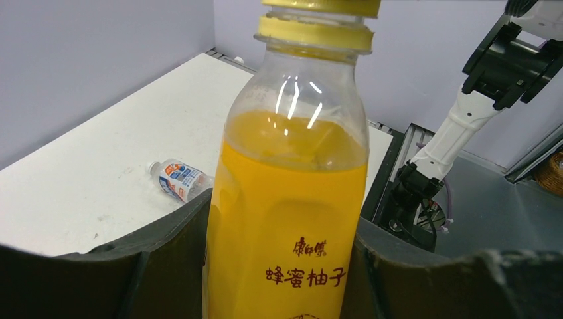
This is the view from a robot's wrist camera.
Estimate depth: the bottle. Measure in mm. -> 78 millimeters.
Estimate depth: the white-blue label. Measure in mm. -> 570 millimeters.
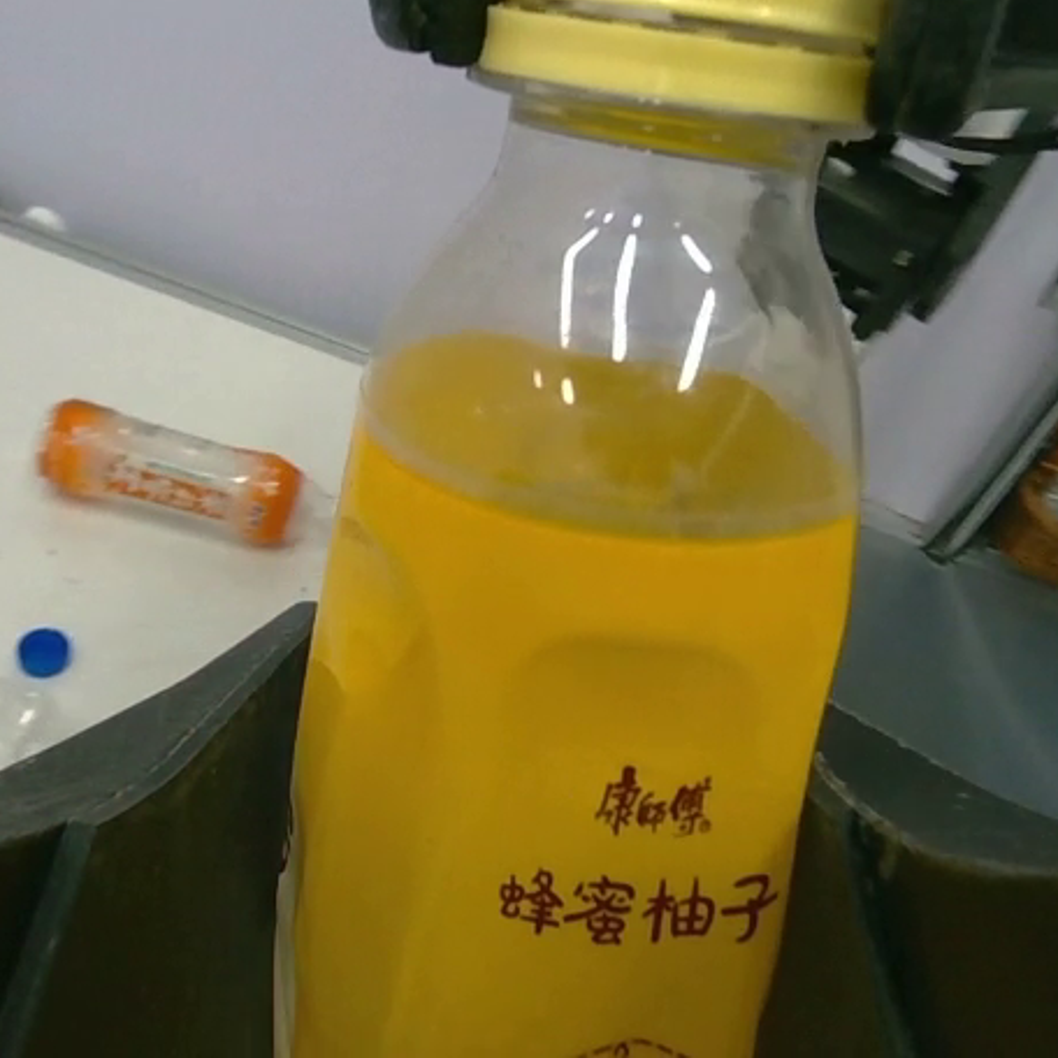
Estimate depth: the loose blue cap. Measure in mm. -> 622 millimeters.
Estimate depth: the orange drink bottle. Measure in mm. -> 695 millimeters.
